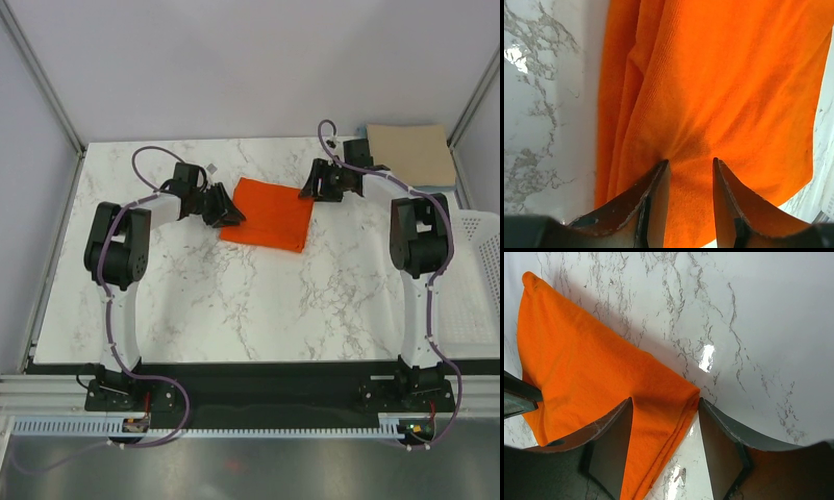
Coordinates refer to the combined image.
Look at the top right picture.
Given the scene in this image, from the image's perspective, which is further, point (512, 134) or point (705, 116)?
point (705, 116)

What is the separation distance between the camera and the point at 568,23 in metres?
0.102

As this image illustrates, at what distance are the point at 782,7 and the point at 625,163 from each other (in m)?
0.130

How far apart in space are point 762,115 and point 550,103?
137 mm

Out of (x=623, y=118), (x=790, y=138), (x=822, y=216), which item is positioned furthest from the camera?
(x=822, y=216)

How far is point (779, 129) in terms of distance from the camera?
0.701ft

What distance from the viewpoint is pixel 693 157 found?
159mm

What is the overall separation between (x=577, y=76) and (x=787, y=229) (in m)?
0.088

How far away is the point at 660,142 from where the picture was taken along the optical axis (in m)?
0.135

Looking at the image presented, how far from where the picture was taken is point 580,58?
0.357ft

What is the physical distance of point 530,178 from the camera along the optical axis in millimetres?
110

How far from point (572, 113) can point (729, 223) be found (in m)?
0.072

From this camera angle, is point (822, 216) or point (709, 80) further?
point (822, 216)

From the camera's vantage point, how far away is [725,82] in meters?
0.157

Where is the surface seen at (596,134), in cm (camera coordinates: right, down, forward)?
(-3.1, 0.4, 12.5)

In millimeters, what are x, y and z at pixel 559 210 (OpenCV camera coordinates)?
(-46, 37, 123)

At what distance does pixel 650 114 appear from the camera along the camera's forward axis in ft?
0.408
